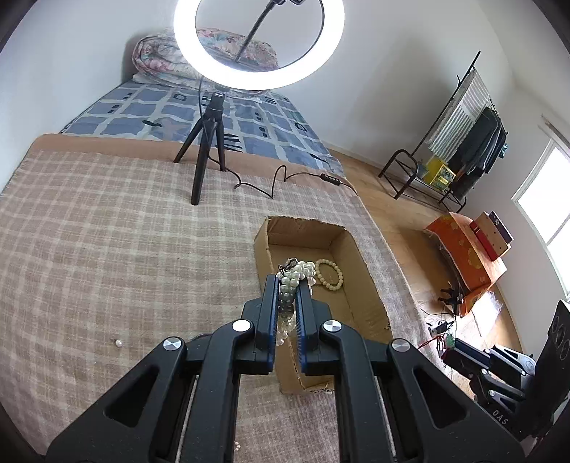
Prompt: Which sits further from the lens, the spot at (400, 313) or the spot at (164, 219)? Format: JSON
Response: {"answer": "spot at (400, 313)"}

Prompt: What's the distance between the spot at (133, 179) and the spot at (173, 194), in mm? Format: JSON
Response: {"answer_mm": 92}

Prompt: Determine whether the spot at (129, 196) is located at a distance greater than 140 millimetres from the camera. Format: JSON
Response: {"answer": true}

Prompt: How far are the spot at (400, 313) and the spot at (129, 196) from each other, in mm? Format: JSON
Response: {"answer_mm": 579}

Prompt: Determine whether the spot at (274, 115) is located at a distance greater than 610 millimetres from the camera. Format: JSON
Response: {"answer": true}

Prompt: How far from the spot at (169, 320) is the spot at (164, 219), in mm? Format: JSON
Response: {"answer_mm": 173}

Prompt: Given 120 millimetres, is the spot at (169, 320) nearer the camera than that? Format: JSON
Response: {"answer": false}

